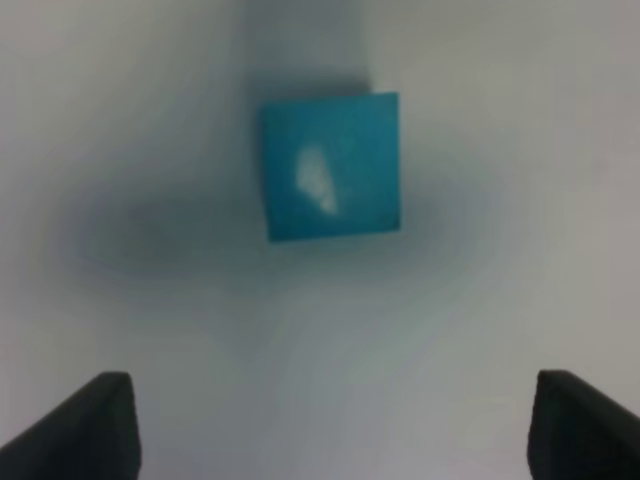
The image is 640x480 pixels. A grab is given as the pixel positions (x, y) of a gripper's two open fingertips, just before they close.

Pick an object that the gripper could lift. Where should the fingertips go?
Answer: [[235, 166], [413, 161]]

